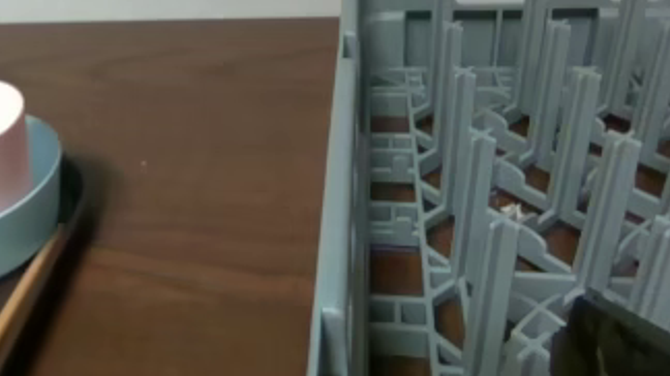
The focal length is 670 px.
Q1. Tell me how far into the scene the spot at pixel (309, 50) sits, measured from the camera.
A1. 0.550 m

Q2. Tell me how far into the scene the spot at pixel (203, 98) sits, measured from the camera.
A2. 0.492 m

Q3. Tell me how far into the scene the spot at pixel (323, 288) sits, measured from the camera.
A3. 0.188 m

